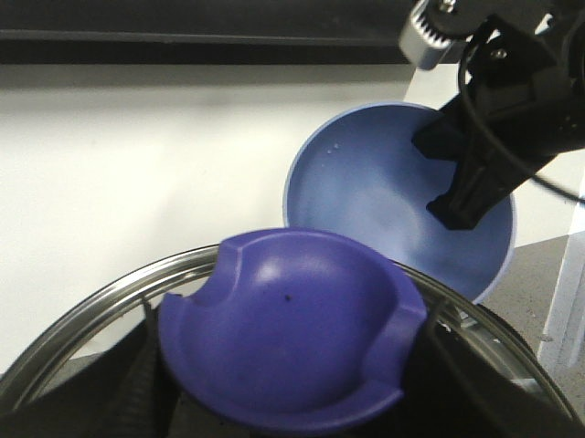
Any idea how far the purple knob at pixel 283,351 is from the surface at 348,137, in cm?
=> The estimated distance from the surface at 348,137 to the purple knob at pixel 283,351 is 23.7 centimeters.
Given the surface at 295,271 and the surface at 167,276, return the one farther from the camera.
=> Measured from the camera, the farther of the surface at 295,271 and the surface at 167,276 is the surface at 167,276.
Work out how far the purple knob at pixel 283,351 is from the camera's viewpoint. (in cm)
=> The purple knob at pixel 283,351 lies at roughly 10.4 centimeters from the camera.
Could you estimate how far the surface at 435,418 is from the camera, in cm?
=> From the viewpoint of this photo, the surface at 435,418 is 8.9 centimeters away.
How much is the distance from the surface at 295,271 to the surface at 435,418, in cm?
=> The vector from the surface at 295,271 to the surface at 435,418 has a length of 4.7 centimeters.
